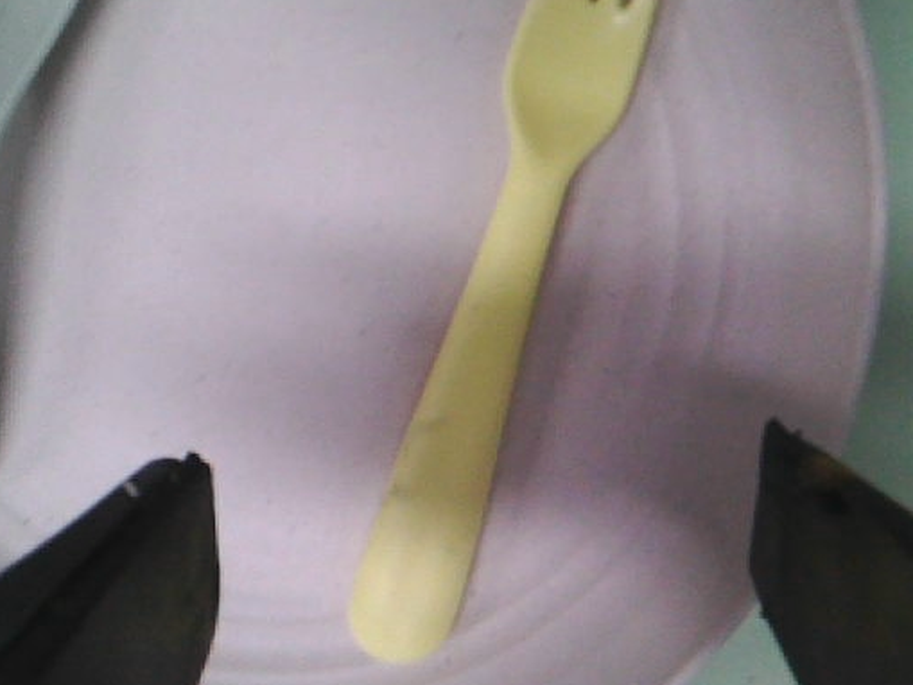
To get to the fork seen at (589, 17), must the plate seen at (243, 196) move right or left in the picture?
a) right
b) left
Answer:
a)
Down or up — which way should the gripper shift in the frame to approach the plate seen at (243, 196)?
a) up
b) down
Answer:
a)
